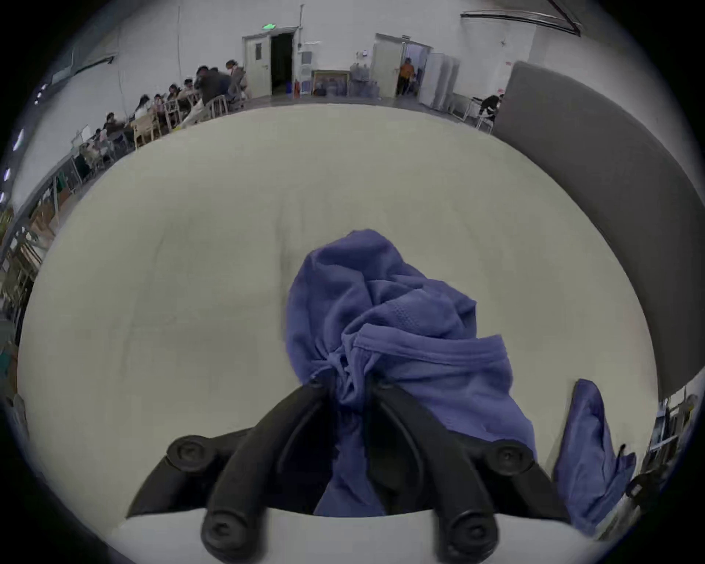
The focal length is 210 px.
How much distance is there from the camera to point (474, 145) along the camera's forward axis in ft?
1.580

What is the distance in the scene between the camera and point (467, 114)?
4.035 meters

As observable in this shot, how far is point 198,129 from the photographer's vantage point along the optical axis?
0.474 m

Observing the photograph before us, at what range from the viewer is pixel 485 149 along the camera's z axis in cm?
48.1

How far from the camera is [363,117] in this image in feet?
1.602

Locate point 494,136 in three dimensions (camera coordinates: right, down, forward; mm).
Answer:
(738, -763, 739)

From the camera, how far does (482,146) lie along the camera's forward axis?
49.4 centimetres

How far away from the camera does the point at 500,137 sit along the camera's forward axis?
0.716 metres

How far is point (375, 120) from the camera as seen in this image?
47.0 cm

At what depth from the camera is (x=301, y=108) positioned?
0.555 metres
